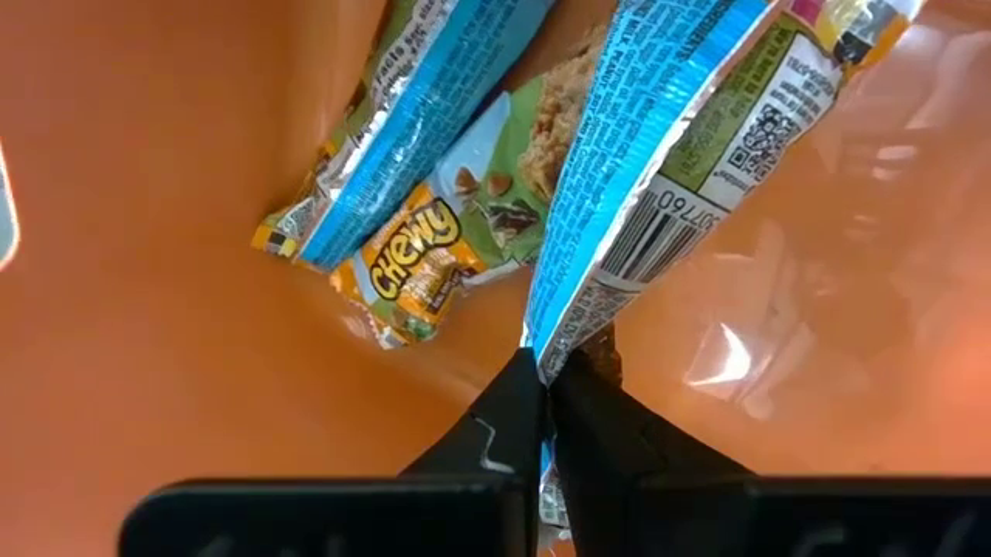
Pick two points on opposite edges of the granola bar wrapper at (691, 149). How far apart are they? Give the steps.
Physical size ≈ 3.1 cm
Endpoints: (601, 64), (743, 198)
Size in the image = √((743 − 601)² + (198 − 64)²) = 195 px
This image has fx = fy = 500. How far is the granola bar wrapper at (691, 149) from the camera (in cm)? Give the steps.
Depth = focal length × physical size ÷ size in the image = 500 × 3.1 ÷ 195 = 7.9 cm
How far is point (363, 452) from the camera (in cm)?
14.7
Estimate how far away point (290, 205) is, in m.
0.15
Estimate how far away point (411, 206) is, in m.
0.14
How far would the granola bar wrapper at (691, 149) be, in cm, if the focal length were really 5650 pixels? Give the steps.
Depth = focal length × physical size ÷ size in the image = 5650 × 3.1 ÷ 195 = 89.8 cm
